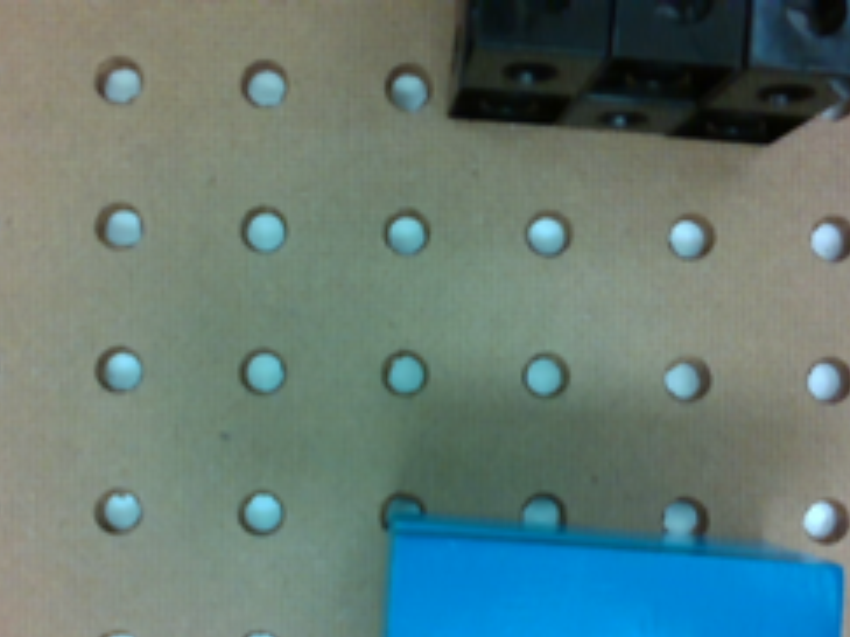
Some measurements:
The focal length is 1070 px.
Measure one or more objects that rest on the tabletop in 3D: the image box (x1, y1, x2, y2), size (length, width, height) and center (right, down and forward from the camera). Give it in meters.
1. black cube block: [675, 108, 805, 144]; [0.017, 0.003, 0.016]; [0.052, -0.032, 0.191] m

